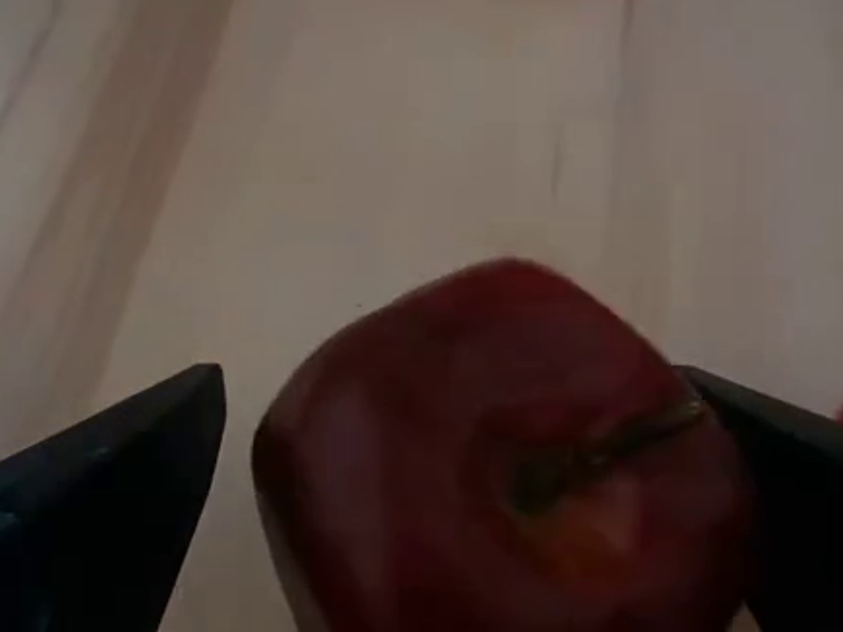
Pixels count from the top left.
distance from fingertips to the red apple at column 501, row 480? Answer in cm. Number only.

4.0

